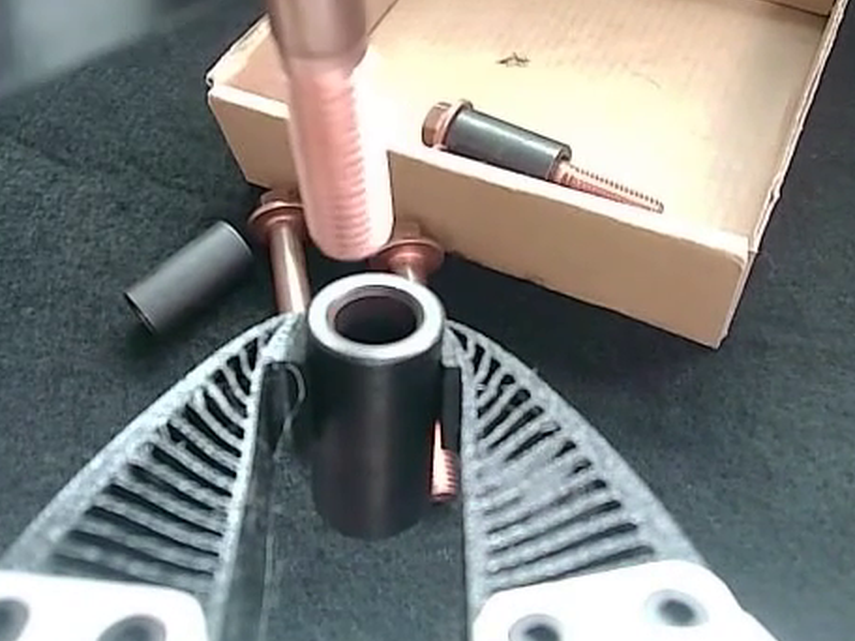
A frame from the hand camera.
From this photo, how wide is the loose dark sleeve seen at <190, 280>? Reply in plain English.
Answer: Around 1.8 cm, I'd say.
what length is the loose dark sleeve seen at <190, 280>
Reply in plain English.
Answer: About 3.8 cm.
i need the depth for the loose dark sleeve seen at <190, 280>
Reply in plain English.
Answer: Roughly 25.2 cm from the viewpoint.
